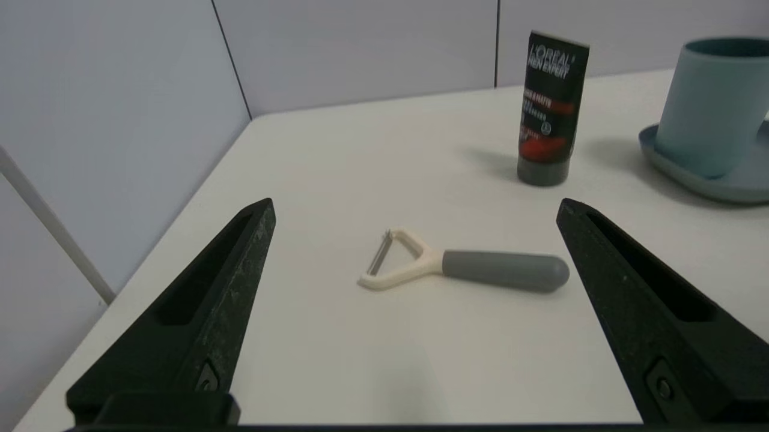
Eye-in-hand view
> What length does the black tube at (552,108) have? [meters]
0.127m.
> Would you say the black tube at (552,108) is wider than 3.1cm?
Yes.
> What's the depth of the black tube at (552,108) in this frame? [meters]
0.318m.
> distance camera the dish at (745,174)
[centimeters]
33.6cm.
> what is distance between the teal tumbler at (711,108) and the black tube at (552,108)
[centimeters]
12.3cm.
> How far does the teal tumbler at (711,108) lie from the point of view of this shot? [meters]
0.306m.
